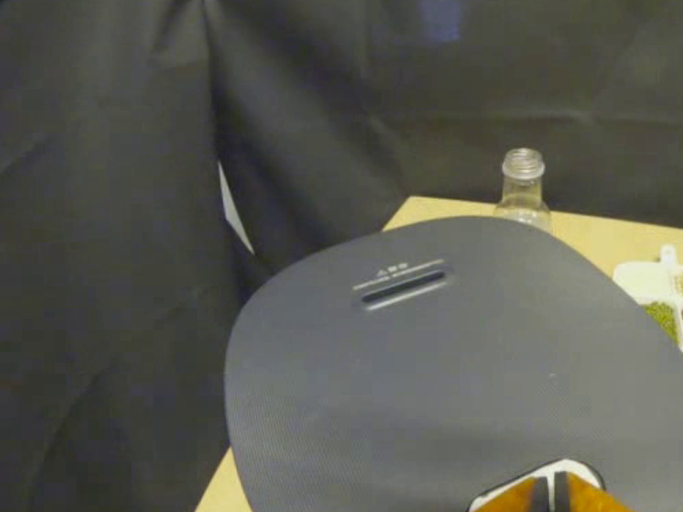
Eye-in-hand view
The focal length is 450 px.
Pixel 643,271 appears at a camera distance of 458 millimetres.
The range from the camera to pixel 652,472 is 117 millimetres.
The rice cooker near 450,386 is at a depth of 181 millimetres.
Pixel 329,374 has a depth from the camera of 206 millimetres.
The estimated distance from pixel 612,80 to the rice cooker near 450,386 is 574 millimetres.
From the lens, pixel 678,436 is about 123 millimetres away.
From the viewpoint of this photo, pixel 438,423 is 169 millimetres away.
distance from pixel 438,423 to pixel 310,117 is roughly 672 millimetres
